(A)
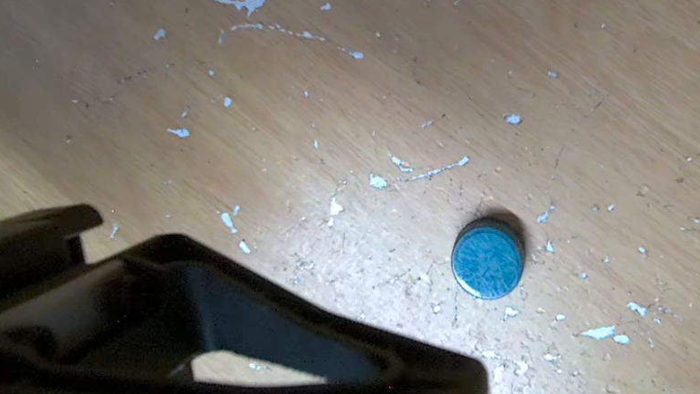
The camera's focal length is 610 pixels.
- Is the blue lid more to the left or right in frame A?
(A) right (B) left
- A
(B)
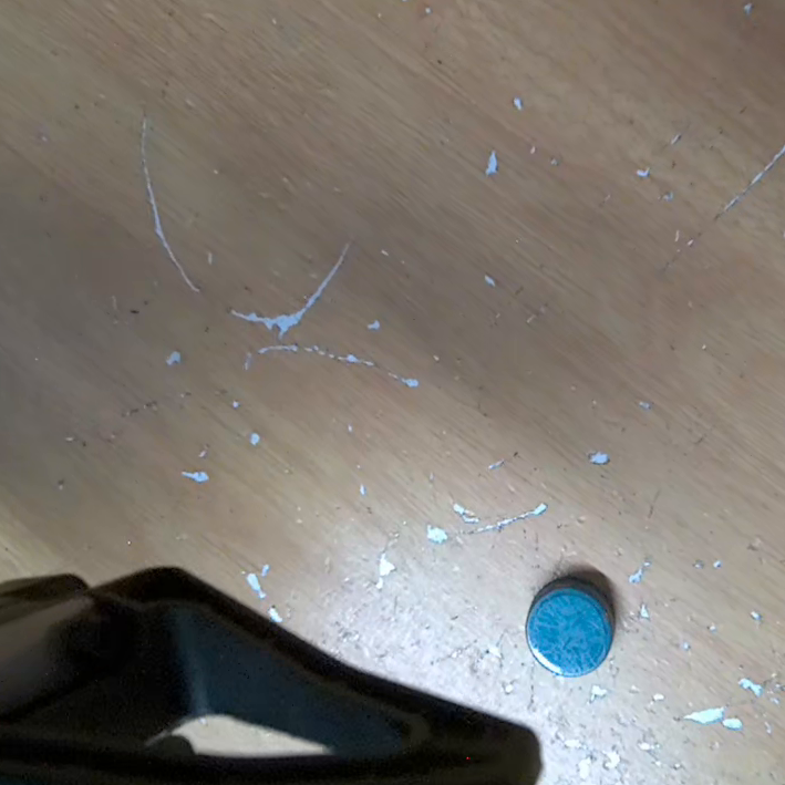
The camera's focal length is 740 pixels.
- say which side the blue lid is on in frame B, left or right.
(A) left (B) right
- B
